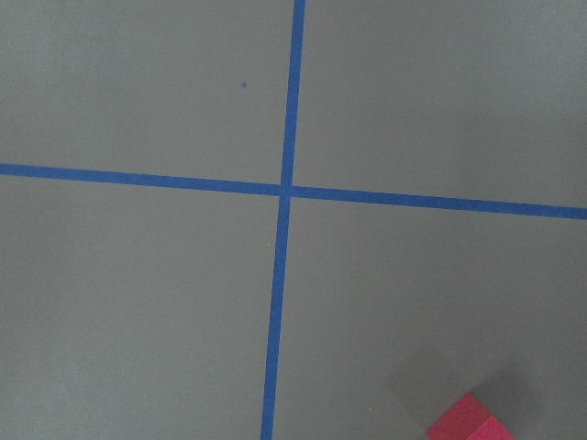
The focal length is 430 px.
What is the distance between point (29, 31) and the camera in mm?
363

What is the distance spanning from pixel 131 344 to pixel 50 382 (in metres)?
0.08

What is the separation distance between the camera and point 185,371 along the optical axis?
0.36 meters

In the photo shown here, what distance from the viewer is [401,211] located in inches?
14.13

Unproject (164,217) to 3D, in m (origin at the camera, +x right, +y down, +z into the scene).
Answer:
(-0.109, -0.003, 0.361)

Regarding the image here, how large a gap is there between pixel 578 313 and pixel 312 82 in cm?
29.6

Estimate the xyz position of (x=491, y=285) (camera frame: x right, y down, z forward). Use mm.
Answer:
(166, 54, 358)

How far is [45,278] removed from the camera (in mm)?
362

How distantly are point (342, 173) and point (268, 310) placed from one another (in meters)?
0.13

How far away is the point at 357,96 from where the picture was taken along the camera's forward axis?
0.36 meters

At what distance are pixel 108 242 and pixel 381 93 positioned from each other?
26.3cm

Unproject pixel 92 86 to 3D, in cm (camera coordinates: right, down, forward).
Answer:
(-17.1, -11.5, 36.2)

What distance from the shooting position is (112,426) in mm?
360

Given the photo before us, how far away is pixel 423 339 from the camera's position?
358mm

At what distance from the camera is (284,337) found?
359 mm

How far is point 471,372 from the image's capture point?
0.36 metres

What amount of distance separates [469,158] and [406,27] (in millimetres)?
123

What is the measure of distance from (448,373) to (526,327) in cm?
7.5
